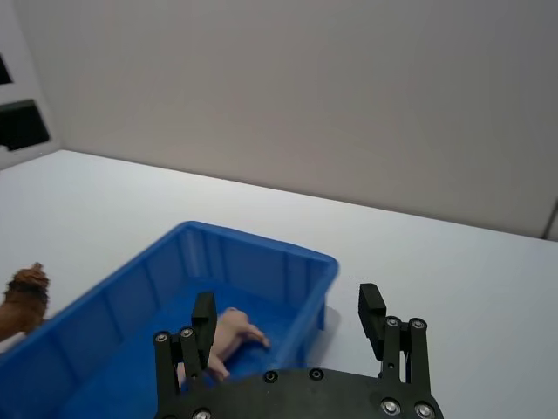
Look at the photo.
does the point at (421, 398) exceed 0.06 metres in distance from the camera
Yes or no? yes
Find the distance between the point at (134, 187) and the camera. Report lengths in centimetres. roughly 61.8 centimetres
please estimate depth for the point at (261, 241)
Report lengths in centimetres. roughly 33.9 centimetres
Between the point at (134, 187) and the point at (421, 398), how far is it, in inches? roughly 23.9 inches
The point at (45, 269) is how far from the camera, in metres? roughly 0.431 metres
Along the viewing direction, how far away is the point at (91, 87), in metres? roughly 0.695 metres
